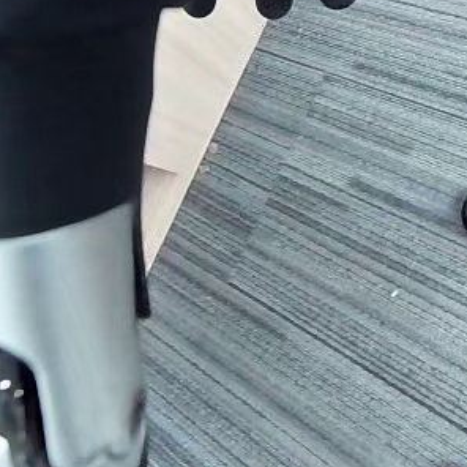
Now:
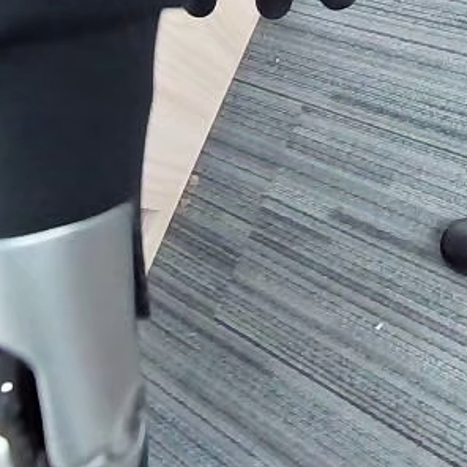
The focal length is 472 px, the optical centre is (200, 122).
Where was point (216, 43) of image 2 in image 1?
[240, 7]
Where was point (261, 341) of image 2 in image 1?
[275, 306]
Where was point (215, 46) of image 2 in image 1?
[239, 10]
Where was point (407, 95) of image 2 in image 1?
[431, 65]
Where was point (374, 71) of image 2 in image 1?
[398, 41]
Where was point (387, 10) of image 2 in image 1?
out of view
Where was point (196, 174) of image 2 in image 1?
[215, 142]
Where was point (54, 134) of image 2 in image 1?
on the gripper
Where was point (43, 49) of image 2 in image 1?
on the gripper
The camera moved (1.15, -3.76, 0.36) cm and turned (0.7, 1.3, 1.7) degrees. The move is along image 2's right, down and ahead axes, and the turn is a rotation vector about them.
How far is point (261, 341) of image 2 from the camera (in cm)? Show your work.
In image 1: (275, 306)
Lens distortion: small
Without the rotation = (275, 306) rotated by (-0.7, -1.3, -1.7) degrees = (270, 310)
Parallax in y = 310 - 341 = -31 px
Pixels from centre = 310 - 122 = 188 px
Depth = (focal length · move down - pixels from centre · move ahead) / parallax = (472 · (-3.76) - 188 · 0.36) / (-31) = (-1774.72 - 67.68) / (-31) = -1842.4 / (-31) = 59.4 cm
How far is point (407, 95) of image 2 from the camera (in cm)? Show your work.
In image 1: (431, 65)
Lens distortion: small
Without the rotation = (431, 65) rotated by (-0.7, -1.3, -1.7) degrees = (416, 65)
Parallax in y = 65 - 95 = -30 px
Pixels from centre = 65 - 122 = -57 px
Depth = (focal length · move down - pixels from centre · move ahead) / parallax = (472 · (-3.76) - (-57) · 0.36) / (-30) = (-1774.72 - (-20.52)) / (-30) = -1754.2 / (-30) = 58.5 cm
